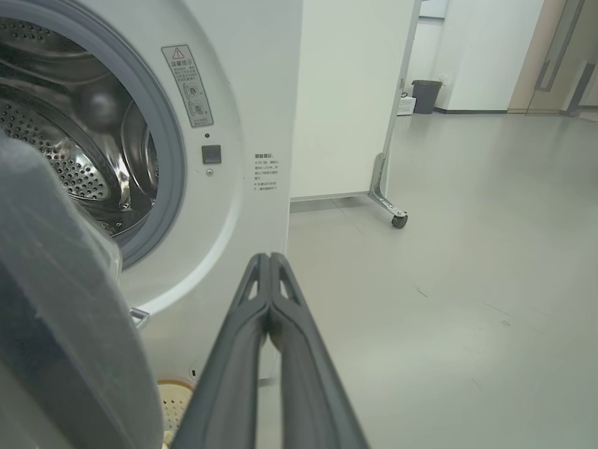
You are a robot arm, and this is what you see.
<question>Can you tell me whether point (479, 71) or point (548, 233) is closer to the camera?</question>
<answer>point (548, 233)</answer>
<question>Can you tell me whether point (560, 120) or point (587, 203) is closer to the camera?</question>
<answer>point (587, 203)</answer>
<question>Can you tell me whether point (514, 318) or point (535, 32) is closer to the camera?</question>
<answer>point (514, 318)</answer>
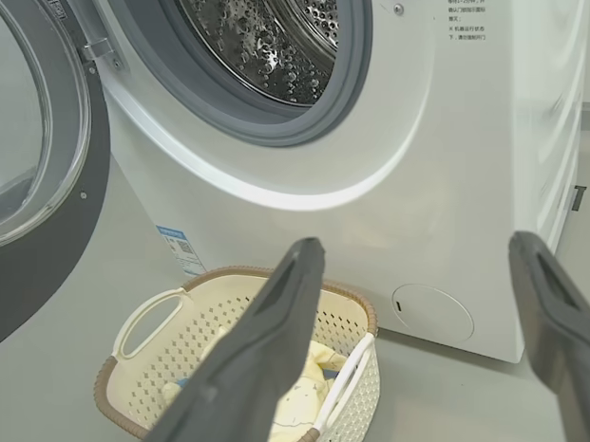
<question>Can you tell me whether point (117, 62) or point (484, 93) is closer to the camera?</question>
<answer>point (484, 93)</answer>
<question>Can you tell me whether point (587, 142) or point (534, 156) is closer to the camera?</question>
<answer>point (534, 156)</answer>
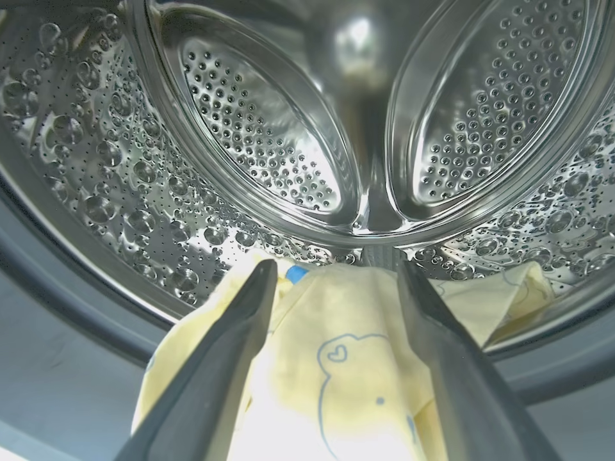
<question>Can you tell me whether point (56, 442) or point (131, 341) is closer to the camera?</question>
<answer>point (56, 442)</answer>
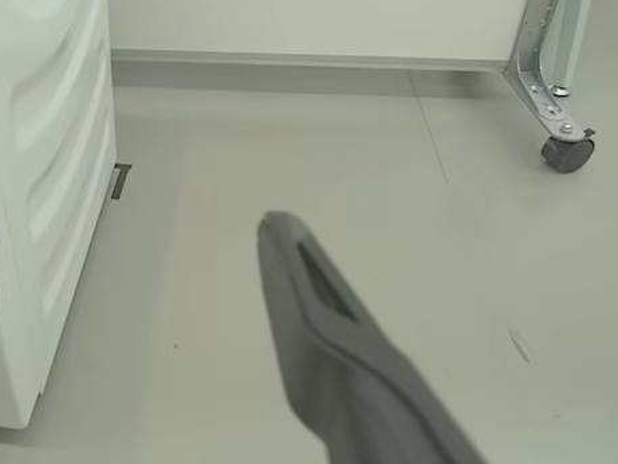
<question>Can you tell me whether point (613, 42) or point (199, 188) is closer to the camera?</question>
<answer>point (199, 188)</answer>
